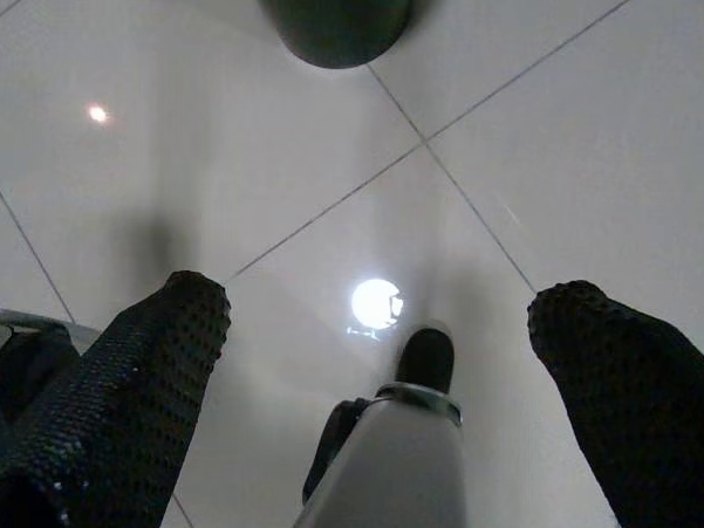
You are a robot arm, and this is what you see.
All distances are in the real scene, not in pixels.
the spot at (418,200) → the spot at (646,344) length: 56 cm
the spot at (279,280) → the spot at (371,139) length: 23 cm
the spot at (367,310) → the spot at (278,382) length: 16 cm
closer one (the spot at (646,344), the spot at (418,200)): the spot at (646,344)
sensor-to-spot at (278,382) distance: 64 cm
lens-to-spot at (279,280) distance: 64 cm
